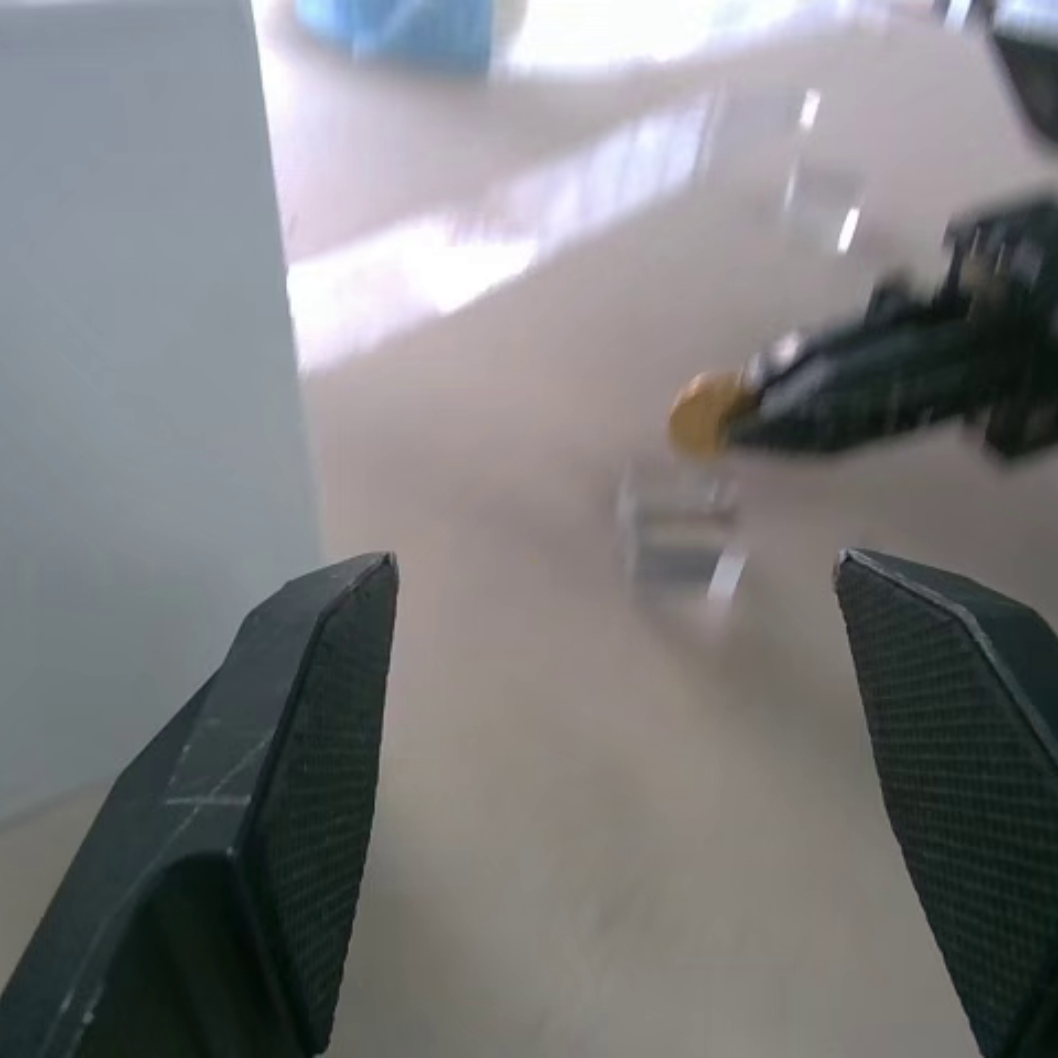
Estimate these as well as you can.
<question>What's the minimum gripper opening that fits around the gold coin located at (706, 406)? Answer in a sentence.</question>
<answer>It measures about 1.5 cm.</answer>
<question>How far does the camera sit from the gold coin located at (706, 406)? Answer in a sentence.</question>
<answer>It's roughly 22.8 cm from the lens.</answer>
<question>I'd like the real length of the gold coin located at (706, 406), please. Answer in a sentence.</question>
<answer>I'd put the gold coin located at (706, 406) at 2.4 cm.</answer>
